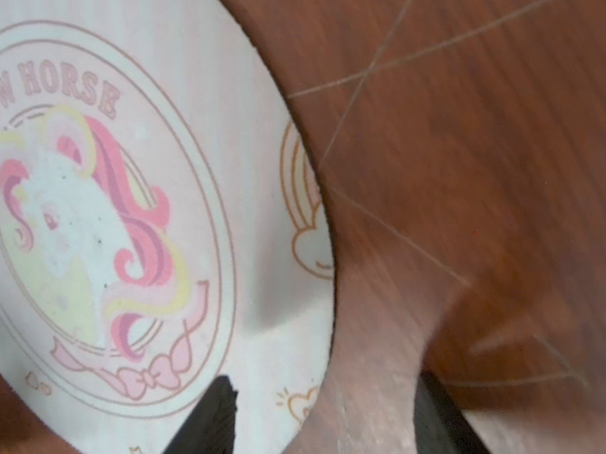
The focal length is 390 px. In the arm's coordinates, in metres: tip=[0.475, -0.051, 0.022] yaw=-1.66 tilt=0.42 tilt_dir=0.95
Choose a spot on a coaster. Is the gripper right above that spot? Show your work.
Coaster: pixel (122, 202)
Going straight down, the gripper lands at: (343, 375)
Offset right in the picture ≈ -0.070 m
Offset up in the picture ≈ 0.036 m
Picture right, in the arm's axes = (cos(yaw), sin(yaw)) = (cos(-1.66), sin(-1.66)) = (-0.089, -0.996)
Picture up, in the arm's axes = (-sin(yaw), cos(yaw)) = (0.996, -0.089)
Move = offset right * picture right + offset up * picture up = -0.070 * (-0.089, -0.996) + 0.036 * (0.996, -0.089) = (0.042, 0.067) m
Goal = tip + move = (0.475, -0.051) + (0.042, 0.067) = (0.517, 0.016) m
Length of the move = sqrt(0.042^2 + 0.067^2) = 0.079 m
Lined up (within 0.02 m)? 0.079 >= 0.02, so no
